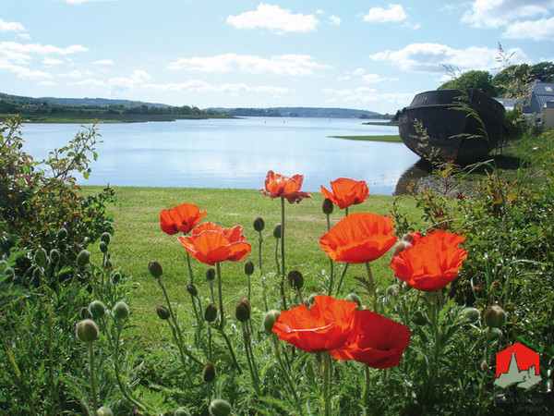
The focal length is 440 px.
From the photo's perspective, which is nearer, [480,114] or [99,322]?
[99,322]

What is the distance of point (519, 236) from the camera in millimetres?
2127

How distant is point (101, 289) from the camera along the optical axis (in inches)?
74.6

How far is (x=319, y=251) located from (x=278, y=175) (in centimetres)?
356

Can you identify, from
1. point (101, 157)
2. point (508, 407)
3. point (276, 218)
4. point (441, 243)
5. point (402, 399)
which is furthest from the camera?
point (101, 157)

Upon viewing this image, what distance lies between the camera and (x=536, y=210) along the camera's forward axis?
99.3 inches

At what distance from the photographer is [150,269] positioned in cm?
150

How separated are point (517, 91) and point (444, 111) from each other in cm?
1627

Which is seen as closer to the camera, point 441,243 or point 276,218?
point 441,243

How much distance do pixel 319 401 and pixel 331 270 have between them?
21.7 inches

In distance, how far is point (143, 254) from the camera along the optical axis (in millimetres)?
5180

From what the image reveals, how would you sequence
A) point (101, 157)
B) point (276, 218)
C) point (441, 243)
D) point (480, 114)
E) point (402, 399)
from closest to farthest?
point (441, 243), point (402, 399), point (276, 218), point (480, 114), point (101, 157)

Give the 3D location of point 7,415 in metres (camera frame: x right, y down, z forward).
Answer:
(-0.80, 0.62, 1.30)

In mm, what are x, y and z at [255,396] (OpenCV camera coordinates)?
(-68, 590, 1373)

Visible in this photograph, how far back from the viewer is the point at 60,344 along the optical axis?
5.32 feet

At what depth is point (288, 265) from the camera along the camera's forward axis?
458 cm

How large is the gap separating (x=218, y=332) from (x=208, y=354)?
184 millimetres

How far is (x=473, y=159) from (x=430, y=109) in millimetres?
3070

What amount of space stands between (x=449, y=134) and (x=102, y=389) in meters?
18.6

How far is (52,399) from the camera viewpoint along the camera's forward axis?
4.52 ft

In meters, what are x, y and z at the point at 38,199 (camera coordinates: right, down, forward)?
(-1.61, -0.06, 2.95)

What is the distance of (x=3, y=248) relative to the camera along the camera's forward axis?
251cm

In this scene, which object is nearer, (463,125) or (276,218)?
(276,218)
